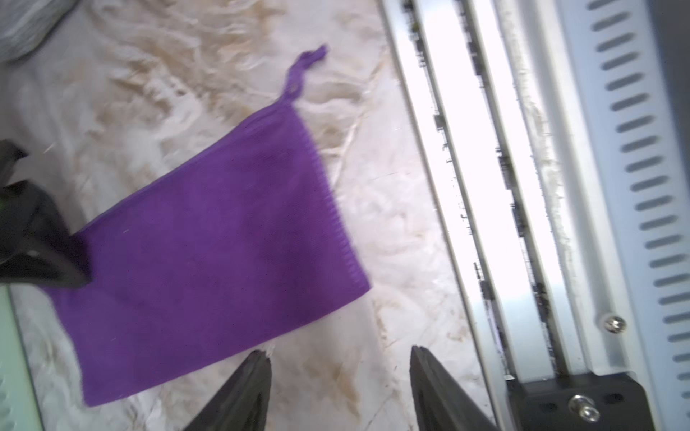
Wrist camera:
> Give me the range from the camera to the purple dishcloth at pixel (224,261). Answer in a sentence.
The purple dishcloth at pixel (224,261) is at a depth of 19.4 cm.
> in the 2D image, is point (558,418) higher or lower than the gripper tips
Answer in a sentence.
Point (558,418) is lower in the 2D image.
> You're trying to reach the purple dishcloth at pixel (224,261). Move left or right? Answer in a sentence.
With respect to the fingers, the purple dishcloth at pixel (224,261) is located on the left.
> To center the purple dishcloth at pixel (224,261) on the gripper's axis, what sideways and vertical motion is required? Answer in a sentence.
The alignment correction needed for the purple dishcloth at pixel (224,261) in gripper coordinates is 9.4 cm to the left and 2.6 cm down.
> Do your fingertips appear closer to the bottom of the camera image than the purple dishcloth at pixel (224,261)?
Yes.
